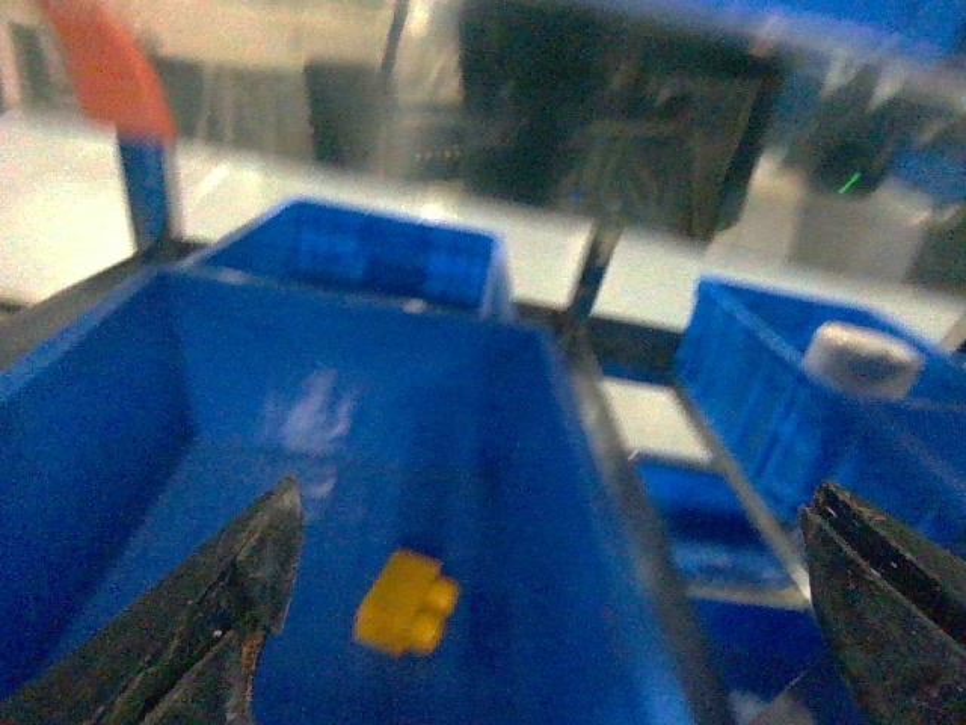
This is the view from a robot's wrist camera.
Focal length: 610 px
(1) The orange-yellow block, left of the hand or right of it?
Solution: Left
(2) 280 mm forward along the gripper axis — would that still leave it short of the orange-yellow block?
Solution: No
(3) For the hand to aim right at the orange-yellow block, up or down according to its camera?
Solution: Down
